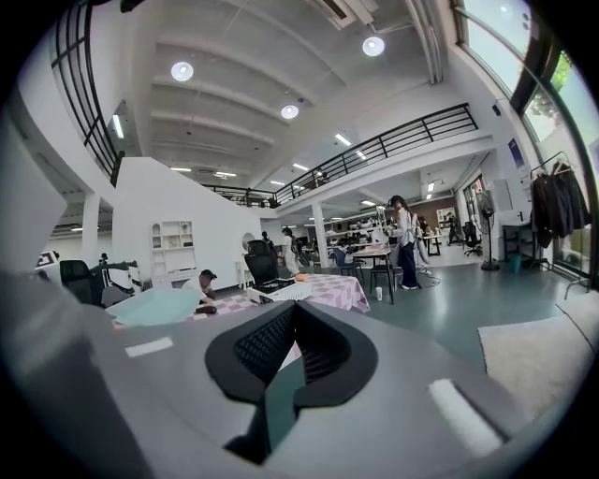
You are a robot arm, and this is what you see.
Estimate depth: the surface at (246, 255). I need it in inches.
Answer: Depth: 64.7 in.
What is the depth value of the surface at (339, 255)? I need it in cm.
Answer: 293.7 cm from the camera.
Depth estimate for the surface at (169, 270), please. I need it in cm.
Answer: It's 258.2 cm away.
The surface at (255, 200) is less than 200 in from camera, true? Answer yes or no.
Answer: no
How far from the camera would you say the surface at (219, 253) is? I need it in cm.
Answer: It's 353.0 cm away.
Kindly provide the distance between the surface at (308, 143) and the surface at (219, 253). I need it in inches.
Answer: That's roughly 212.2 in.
